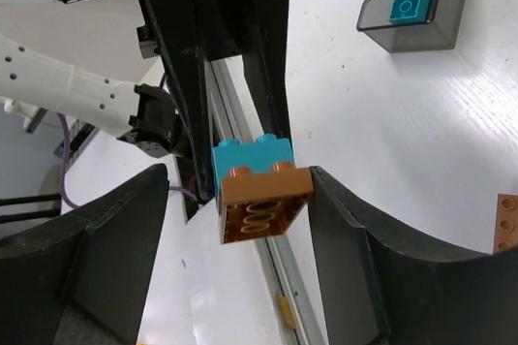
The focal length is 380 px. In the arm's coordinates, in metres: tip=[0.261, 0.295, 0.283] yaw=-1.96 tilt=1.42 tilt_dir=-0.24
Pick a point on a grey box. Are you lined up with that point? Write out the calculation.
Grey box: at (407, 37)
Going straight down, the gripper lands at: (235, 173)
Error right in the image ~ 0.010 m
Error up in the image ~ 0.200 m
Image right, in the arm's axes = (cos(yaw), sin(yaw)) = (cos(-1.96), sin(-1.96)) = (-0.379, -0.925)
Image up, in the arm's axes = (-sin(yaw), cos(yaw)) = (0.925, -0.379)
Move = error right * image right + error up * image up = 0.010 * (-0.379, -0.925) + 0.200 * (0.925, -0.379) = (0.181, -0.085) m
Goal = tip + move = (0.261, 0.295) + (0.181, -0.085) = (0.442, 0.210) m
Length of the move = sqrt(0.181**2 + (-0.085)**2) = 0.200 m
Lined up (within 0.02 m)? 0.200 >= 0.02, so no
